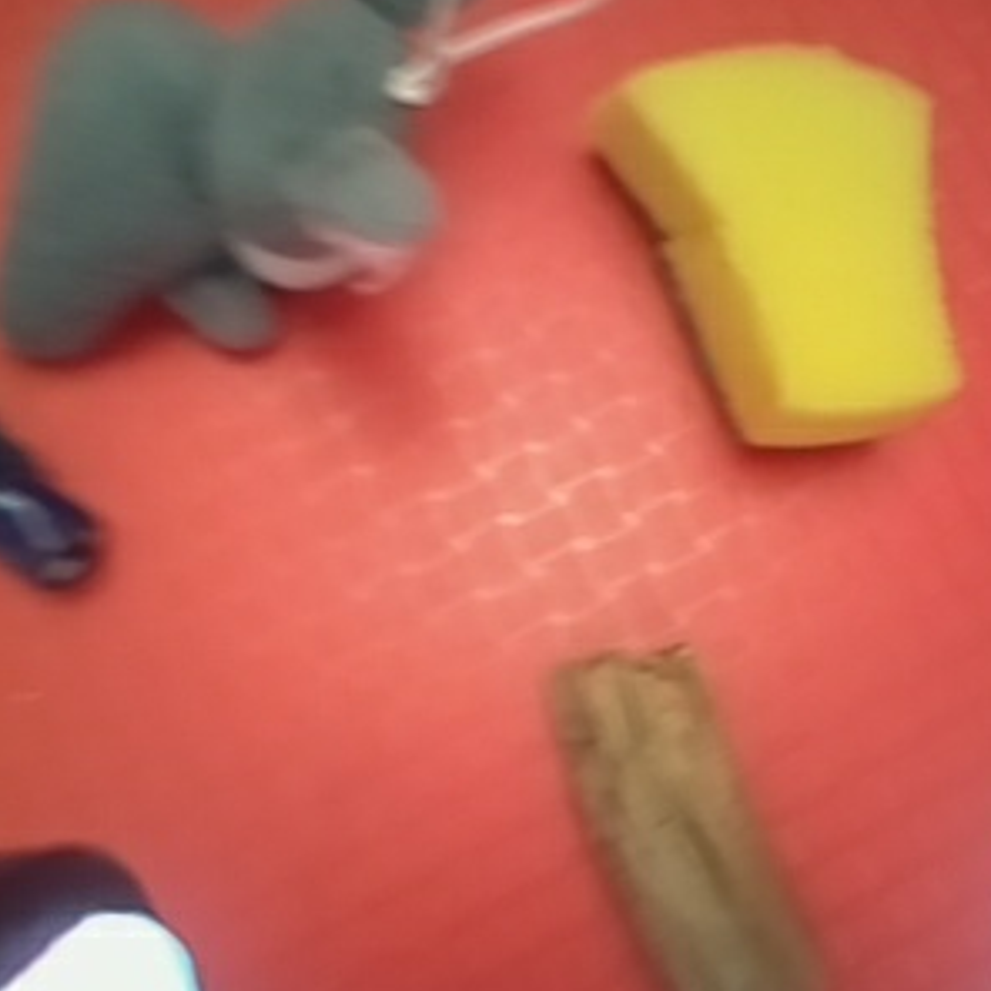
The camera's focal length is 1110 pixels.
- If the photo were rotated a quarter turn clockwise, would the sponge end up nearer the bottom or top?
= bottom
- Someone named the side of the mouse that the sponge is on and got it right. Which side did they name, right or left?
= right
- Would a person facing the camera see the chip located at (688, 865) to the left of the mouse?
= yes
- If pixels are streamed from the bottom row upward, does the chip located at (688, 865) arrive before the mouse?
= yes
